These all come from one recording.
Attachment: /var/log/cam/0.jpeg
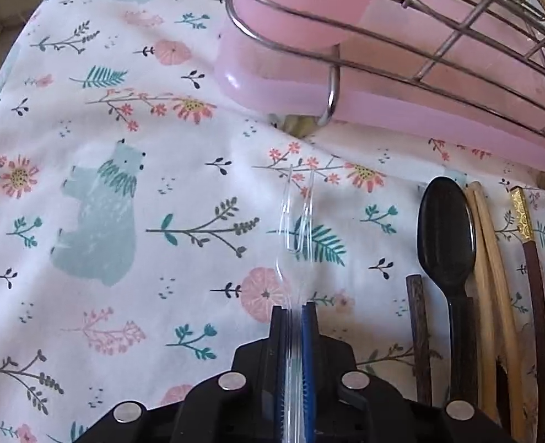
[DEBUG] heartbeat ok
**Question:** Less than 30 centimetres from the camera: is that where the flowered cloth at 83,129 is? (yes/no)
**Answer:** yes

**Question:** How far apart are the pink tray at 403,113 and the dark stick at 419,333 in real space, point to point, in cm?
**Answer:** 10.0 centimetres

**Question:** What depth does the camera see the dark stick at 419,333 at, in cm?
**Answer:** 13.6 centimetres

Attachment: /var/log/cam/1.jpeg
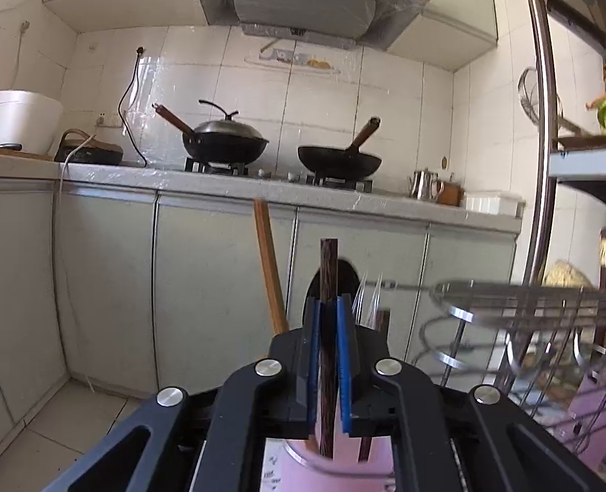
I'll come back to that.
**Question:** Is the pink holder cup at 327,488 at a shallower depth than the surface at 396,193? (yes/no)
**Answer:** yes

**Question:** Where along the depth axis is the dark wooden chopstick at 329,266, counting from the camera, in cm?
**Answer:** 12.3 centimetres

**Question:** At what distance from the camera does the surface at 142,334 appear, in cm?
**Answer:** 86.8 centimetres

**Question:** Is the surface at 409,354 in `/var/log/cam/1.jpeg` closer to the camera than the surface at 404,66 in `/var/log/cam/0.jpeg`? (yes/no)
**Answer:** no

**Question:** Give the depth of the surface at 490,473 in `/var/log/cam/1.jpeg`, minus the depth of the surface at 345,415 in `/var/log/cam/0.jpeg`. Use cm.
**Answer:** -2.2 centimetres

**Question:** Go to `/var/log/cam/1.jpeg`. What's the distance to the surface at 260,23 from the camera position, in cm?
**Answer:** 121.9 centimetres

